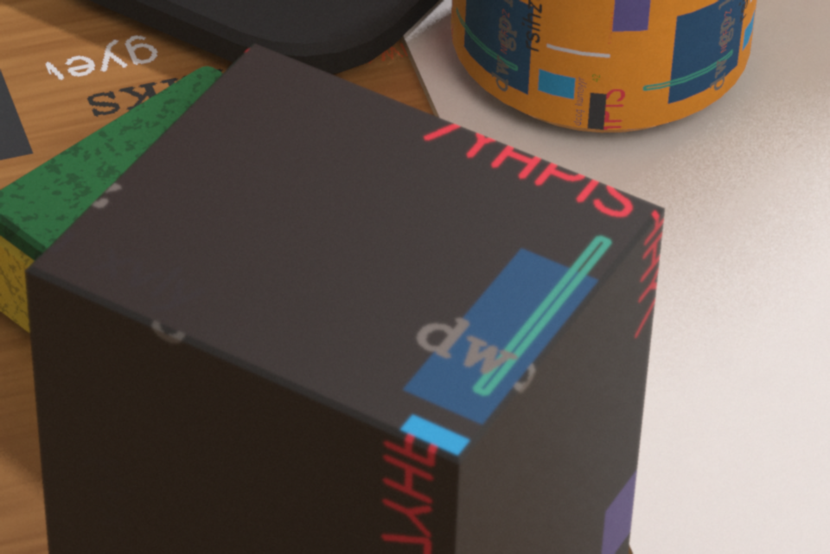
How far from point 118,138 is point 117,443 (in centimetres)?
17.7

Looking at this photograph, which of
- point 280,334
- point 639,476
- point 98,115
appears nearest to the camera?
point 280,334

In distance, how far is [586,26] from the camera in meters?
0.673

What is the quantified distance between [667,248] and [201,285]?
0.222 m

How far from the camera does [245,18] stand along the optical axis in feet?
2.335

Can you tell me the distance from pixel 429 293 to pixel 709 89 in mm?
239

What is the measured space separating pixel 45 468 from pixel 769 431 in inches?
7.37

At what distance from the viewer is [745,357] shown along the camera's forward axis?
651 millimetres

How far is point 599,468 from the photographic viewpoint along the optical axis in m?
0.507

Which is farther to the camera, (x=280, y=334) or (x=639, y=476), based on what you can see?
(x=639, y=476)

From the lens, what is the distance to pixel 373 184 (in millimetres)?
487

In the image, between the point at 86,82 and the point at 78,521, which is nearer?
the point at 78,521

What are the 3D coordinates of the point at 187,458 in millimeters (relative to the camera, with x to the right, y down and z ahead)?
(-35, 28, 479)

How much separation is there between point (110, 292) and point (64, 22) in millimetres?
270

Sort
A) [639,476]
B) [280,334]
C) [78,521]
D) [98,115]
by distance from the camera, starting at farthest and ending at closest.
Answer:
[98,115]
[639,476]
[78,521]
[280,334]

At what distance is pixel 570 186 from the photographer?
488 millimetres

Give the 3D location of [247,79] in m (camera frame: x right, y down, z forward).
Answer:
(-0.027, -0.032, 0.505)

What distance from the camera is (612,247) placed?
0.478 meters

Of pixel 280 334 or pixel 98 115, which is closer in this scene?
pixel 280 334

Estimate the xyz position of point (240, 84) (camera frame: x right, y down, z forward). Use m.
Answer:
(-0.028, -0.031, 0.504)

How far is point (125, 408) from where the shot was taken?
480mm

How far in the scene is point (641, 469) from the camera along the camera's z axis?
62.7 centimetres

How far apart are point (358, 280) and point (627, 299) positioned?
0.044 metres
